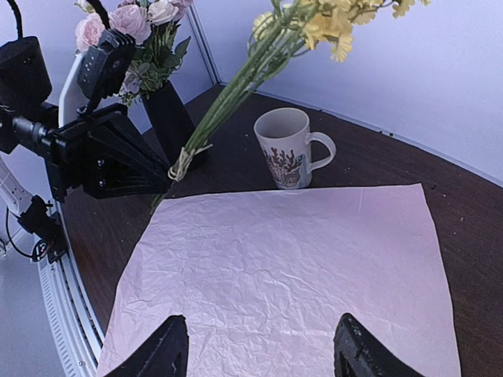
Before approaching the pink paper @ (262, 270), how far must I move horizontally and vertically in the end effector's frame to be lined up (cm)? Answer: 0.9 cm to the right; 19.9 cm down
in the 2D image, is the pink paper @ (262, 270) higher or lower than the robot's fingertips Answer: higher
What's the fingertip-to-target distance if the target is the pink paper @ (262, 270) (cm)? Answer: 32.6 cm
